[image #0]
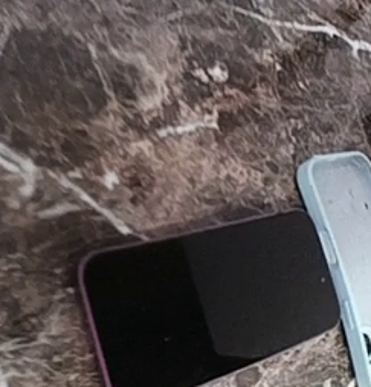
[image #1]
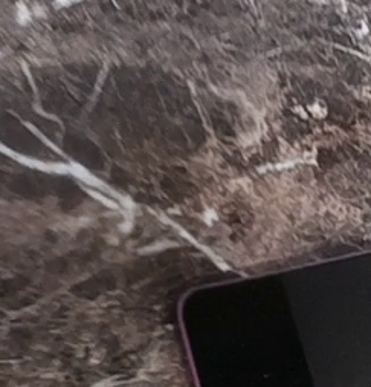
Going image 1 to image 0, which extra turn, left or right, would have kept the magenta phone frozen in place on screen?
left
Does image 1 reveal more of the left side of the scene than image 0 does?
yes
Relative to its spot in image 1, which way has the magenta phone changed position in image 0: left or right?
left
